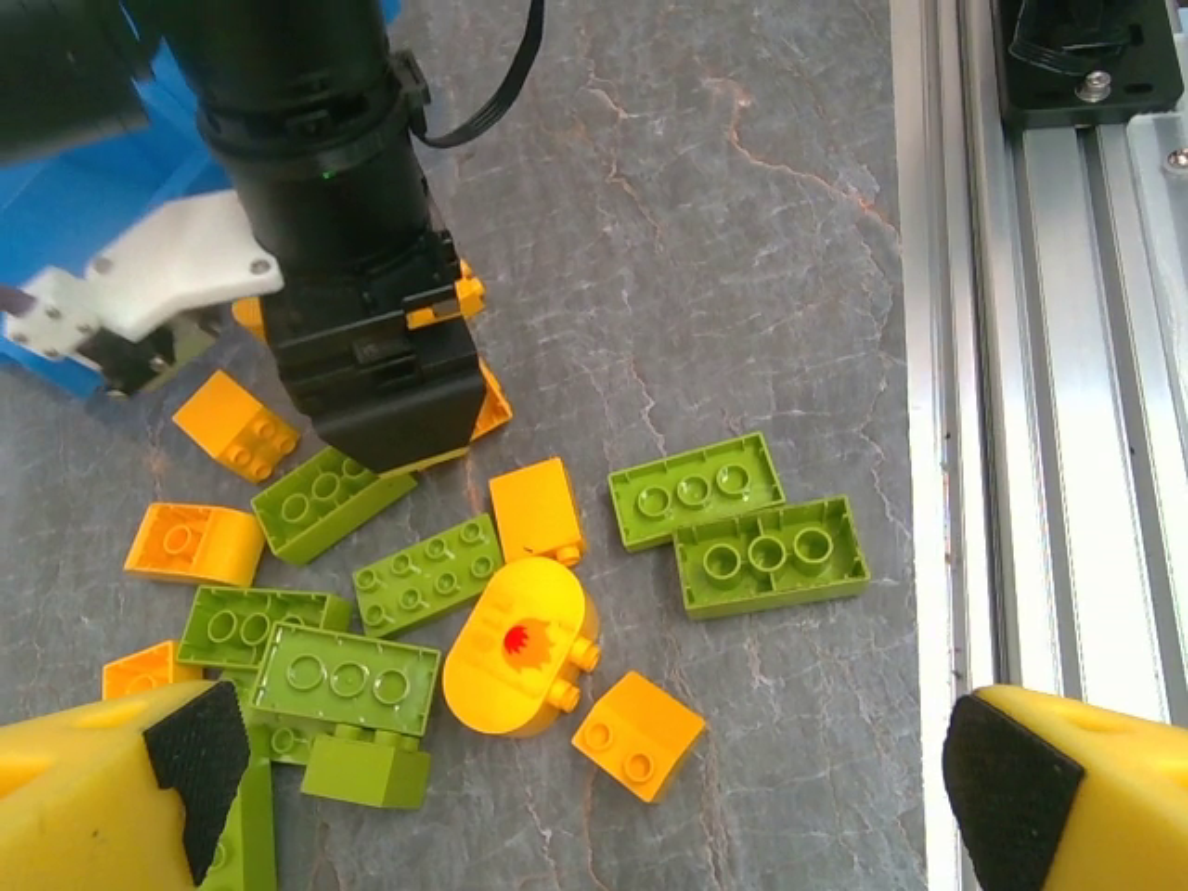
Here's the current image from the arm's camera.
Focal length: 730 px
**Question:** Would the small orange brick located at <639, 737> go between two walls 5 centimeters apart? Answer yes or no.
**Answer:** yes

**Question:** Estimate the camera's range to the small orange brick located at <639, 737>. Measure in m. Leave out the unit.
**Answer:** 0.235

